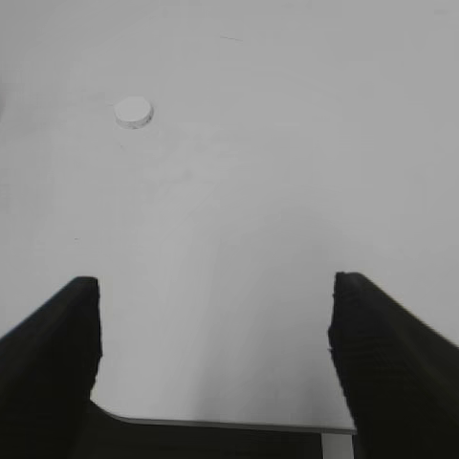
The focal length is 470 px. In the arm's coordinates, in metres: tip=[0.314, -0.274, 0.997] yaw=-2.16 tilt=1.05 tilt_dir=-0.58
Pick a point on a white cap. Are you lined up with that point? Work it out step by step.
White cap: at (134, 112)
Going straight down, the gripper lands at: (221, 457)
Error right in the image ≈ -0.084 m
Error up in the image ≈ 0.325 m
Image right, in the arm's axes = (cos(yaw), sin(yaw)) = (cos(-2.16), sin(-2.16)) = (-0.556, -0.831)
Image up, in the arm's axes = (-sin(yaw), cos(yaw)) = (0.831, -0.556)
Move = error right × image right + error up × image up = -0.084 × (-0.556, -0.831) + 0.325 × (0.831, -0.556) = (0.317, -0.111) m
Target = tip + move = (0.314, -0.274) + (0.317, -0.111) = (0.631, -0.385) m
Length of the move = √(0.317² + (-0.111)²) = 0.336 m
Lined up (within 0.02 m)? 0.336 ≥ 0.02, so no
